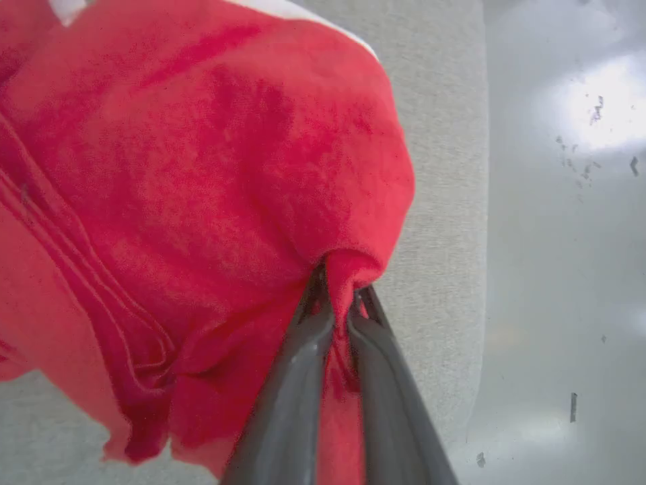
> From where this photo was taken, how far away is point (472, 228) in mm? No need to be exact.
About 229 mm
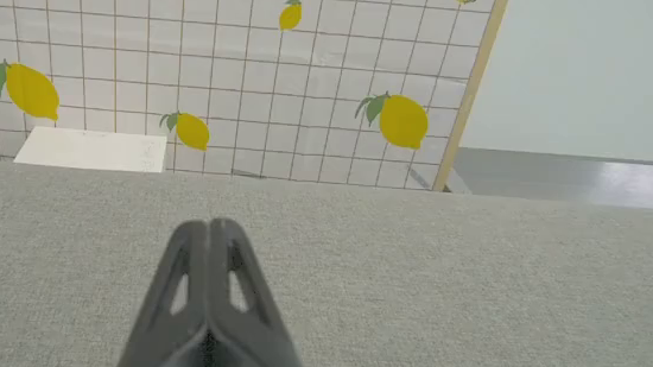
> From where this photo was taken, how far away is point (486, 99) in mm? No need to be exact.
About 1169 mm
